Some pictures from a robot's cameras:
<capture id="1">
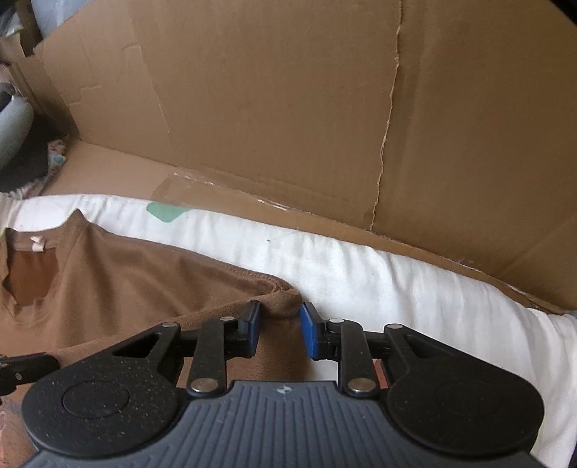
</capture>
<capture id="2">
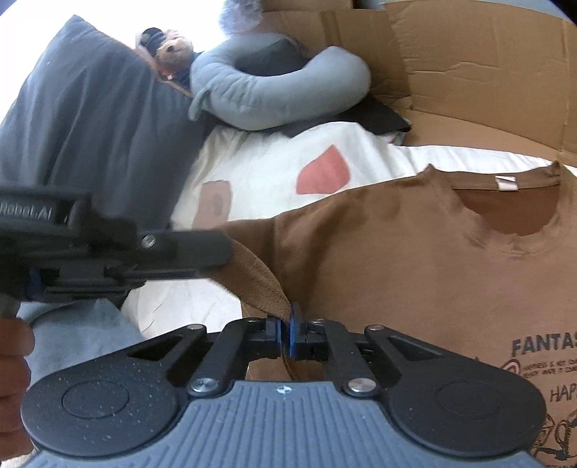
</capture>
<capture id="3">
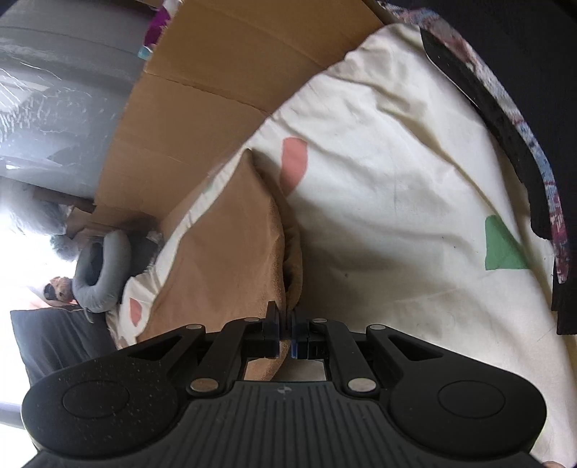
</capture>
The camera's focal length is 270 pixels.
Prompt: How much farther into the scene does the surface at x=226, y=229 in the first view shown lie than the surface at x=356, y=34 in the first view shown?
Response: 11.3 cm

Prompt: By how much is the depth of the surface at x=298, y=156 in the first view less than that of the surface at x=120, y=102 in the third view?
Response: 19.3 cm

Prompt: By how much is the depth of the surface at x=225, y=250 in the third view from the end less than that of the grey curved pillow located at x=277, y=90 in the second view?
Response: 12.8 cm

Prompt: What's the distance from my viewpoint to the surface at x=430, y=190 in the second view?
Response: 25.5 cm

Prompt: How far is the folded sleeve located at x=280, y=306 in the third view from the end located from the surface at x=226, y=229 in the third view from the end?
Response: 8.9 cm

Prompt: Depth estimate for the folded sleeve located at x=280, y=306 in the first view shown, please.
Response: 13.5 cm

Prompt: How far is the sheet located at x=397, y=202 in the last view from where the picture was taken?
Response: 20.8 cm

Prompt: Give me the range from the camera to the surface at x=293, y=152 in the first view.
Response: 17.5 cm

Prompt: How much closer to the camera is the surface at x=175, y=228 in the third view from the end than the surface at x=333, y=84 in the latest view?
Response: 5.6 cm

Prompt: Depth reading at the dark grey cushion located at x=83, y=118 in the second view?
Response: 29.1 cm

